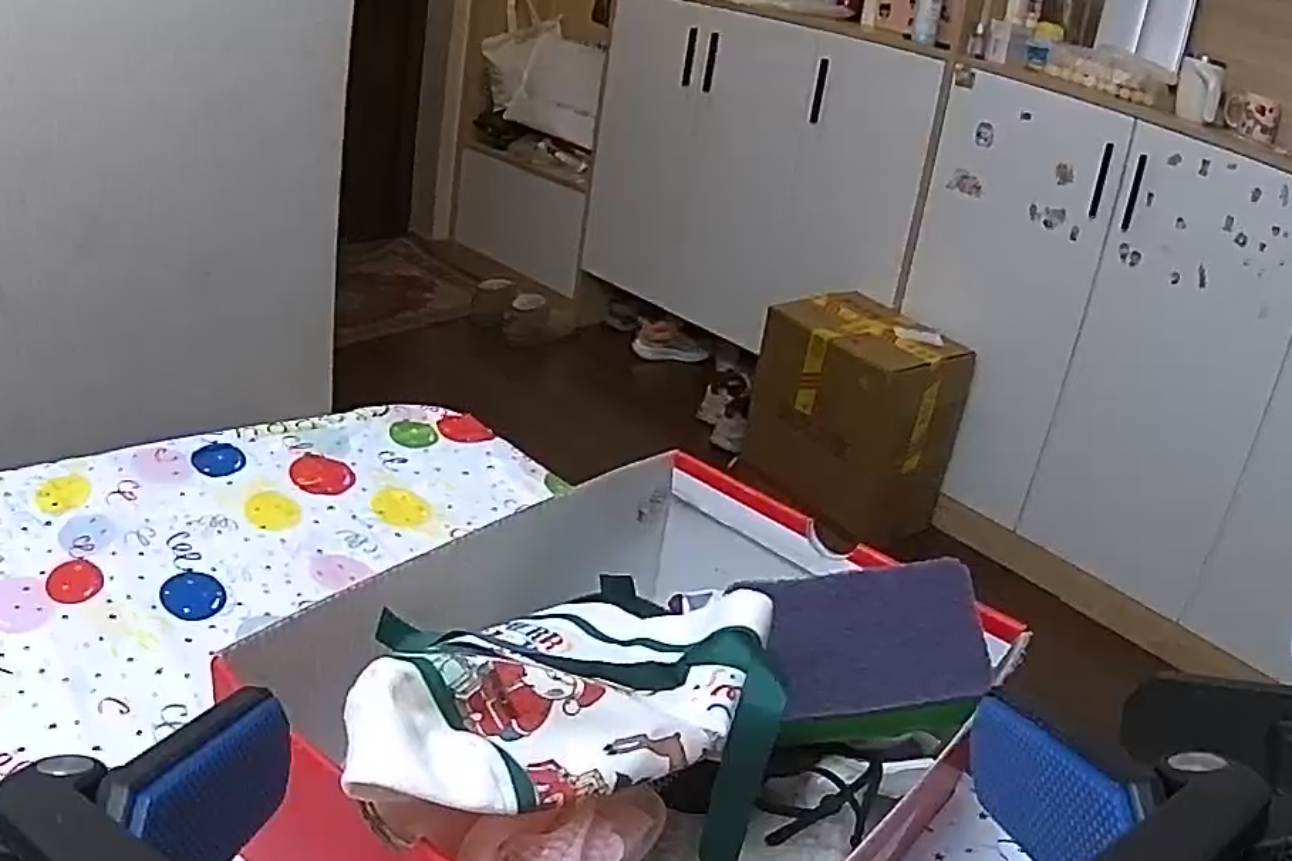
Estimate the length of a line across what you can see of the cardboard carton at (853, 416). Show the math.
Physical size ≈ 41.3 cm
Edges: (752, 386), (952, 446)
Size in pixels = √((952 - 752)² + (446 - 386)²) = 209 px
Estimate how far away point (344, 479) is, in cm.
66.3
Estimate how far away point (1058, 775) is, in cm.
10.4
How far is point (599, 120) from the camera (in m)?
2.635
